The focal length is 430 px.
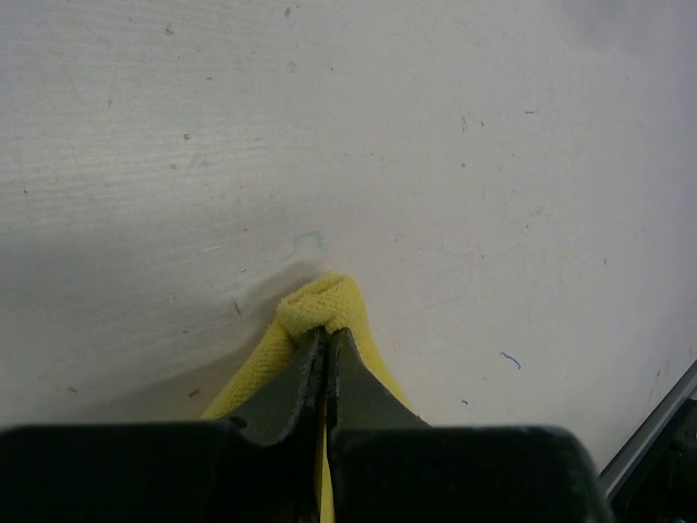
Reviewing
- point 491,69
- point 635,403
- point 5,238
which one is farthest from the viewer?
point 635,403

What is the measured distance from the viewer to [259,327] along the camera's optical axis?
0.15 meters

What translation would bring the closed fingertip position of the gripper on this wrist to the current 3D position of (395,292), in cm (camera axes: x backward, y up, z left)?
(-3.8, 1.2, -2.6)

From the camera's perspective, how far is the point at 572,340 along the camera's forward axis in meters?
0.29

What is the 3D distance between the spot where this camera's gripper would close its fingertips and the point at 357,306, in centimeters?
1.6

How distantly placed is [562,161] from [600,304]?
11.7 cm

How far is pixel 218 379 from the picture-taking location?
13.9 centimetres

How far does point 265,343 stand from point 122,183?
6.6 cm

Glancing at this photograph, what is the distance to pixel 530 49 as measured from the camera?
24.4 centimetres

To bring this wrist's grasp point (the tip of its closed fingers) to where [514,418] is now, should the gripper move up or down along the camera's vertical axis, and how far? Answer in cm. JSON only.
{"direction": "down", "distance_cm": 6.6}

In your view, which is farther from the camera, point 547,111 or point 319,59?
point 547,111

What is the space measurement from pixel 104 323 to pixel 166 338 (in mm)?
18

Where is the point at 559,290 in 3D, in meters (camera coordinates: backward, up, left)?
(-0.276, -0.017, -0.133)

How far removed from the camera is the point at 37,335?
0.11 meters

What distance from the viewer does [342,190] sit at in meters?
0.17

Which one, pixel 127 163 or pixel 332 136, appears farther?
pixel 332 136

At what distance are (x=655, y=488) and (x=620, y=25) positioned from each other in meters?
0.38

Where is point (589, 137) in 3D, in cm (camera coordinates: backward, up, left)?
(-29.5, 8.9, -16.4)

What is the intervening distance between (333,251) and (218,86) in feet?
0.23

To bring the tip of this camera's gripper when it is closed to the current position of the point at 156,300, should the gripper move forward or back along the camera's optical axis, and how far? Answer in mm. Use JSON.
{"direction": "back", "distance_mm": 22}

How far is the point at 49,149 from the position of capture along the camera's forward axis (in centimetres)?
10.9

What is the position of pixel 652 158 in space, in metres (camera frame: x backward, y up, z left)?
(-0.371, 0.094, -0.263)

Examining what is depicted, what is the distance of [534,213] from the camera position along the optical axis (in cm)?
25.3

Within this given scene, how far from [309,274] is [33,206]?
8.5 cm

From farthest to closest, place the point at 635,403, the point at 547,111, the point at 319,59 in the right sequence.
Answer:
the point at 635,403 > the point at 547,111 > the point at 319,59

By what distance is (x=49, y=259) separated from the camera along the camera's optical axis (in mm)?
110
